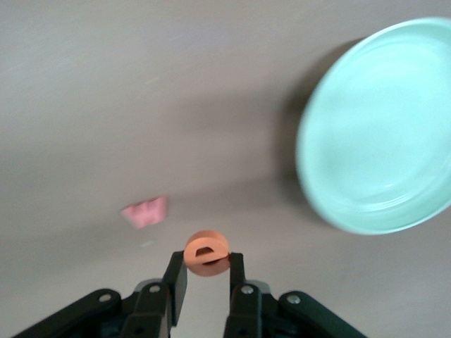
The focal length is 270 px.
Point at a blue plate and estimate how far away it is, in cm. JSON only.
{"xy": [373, 144], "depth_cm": 27.0}
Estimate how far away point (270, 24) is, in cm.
22.7
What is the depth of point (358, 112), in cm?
25.6
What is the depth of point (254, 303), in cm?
10.8
